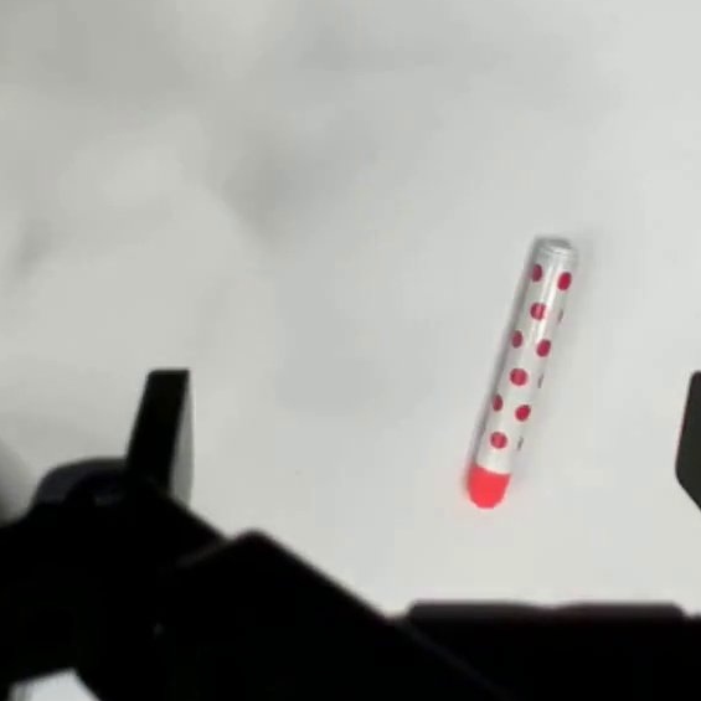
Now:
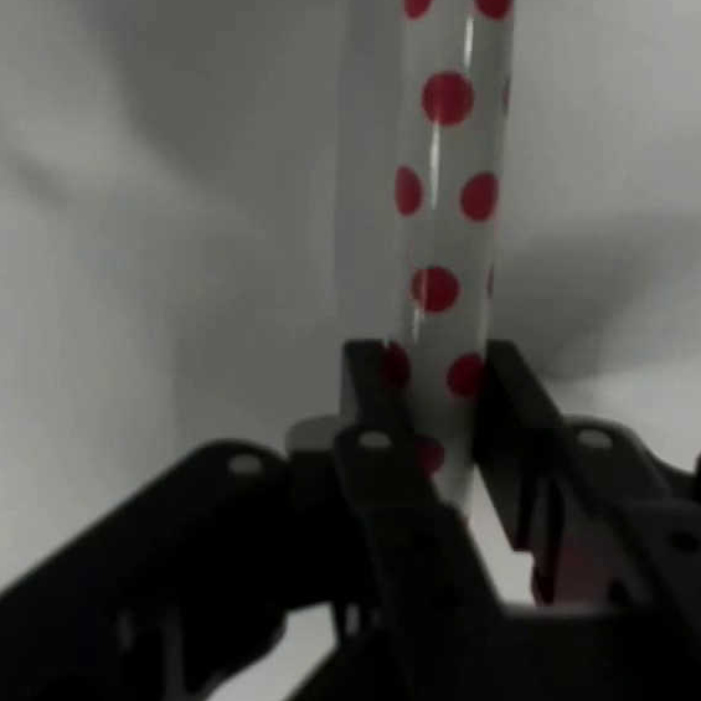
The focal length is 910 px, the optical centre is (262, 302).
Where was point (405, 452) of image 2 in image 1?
on the gripper
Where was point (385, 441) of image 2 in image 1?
on the gripper
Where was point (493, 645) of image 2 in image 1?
on the gripper
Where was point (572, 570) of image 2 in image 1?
on the gripper
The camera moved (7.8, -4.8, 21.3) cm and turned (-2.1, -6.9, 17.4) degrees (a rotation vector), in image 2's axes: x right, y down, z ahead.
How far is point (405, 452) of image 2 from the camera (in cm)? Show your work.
In image 1: it moves with the camera, so can't triangulate
Estimated depth ≈ 12.6 cm
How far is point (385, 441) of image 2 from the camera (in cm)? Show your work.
In image 1: it moves with the camera, so can't triangulate
Estimated depth ≈ 12.8 cm
